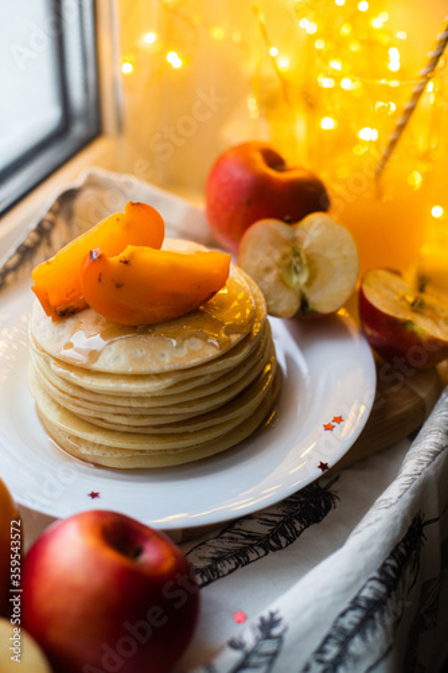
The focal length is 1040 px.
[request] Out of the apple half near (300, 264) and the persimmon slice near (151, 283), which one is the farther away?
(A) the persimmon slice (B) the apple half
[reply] (B) the apple half
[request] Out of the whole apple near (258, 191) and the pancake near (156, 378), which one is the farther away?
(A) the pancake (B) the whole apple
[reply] (B) the whole apple
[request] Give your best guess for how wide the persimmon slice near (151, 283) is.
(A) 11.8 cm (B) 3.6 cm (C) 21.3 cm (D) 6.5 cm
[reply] (B) 3.6 cm
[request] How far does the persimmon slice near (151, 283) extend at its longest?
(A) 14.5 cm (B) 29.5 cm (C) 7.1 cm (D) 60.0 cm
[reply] (C) 7.1 cm
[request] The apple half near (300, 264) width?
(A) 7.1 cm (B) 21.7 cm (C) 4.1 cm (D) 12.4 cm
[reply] (A) 7.1 cm
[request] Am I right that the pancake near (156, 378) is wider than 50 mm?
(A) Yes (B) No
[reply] (A) Yes
